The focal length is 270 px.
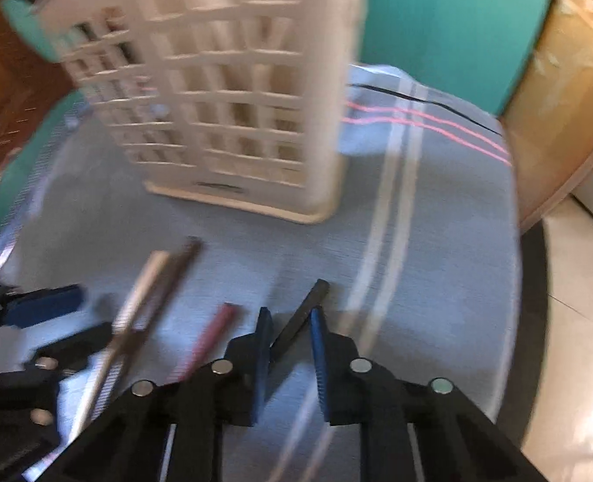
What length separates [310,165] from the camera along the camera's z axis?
0.12 m

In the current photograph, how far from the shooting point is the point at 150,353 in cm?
11.7

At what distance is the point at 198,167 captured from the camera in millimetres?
138

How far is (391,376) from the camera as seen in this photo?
71 mm

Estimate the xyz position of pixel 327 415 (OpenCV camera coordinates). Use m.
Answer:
(0.009, 0.049, 0.064)

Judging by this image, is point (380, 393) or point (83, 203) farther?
point (83, 203)

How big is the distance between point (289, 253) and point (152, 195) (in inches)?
4.08

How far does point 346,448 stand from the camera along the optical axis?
0.10m

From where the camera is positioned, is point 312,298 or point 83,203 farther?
point 83,203

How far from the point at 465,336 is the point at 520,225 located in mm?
92

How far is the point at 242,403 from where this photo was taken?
0.215 feet

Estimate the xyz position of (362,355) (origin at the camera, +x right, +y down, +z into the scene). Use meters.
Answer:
(0.032, 0.054, 0.117)

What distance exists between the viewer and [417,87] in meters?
0.19

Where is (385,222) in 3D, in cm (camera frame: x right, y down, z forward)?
(5.1, -1.1, 14.7)

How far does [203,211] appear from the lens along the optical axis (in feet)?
0.51

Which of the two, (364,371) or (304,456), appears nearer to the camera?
(364,371)

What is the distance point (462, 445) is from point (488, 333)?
92 mm

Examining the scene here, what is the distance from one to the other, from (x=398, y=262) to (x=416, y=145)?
0.09 m

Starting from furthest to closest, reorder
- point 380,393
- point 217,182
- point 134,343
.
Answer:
point 217,182, point 134,343, point 380,393

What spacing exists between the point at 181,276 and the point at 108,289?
0.175ft

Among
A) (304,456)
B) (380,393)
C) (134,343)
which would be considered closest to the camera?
(380,393)

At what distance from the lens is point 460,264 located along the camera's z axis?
0.13 meters

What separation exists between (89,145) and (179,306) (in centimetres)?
18.8
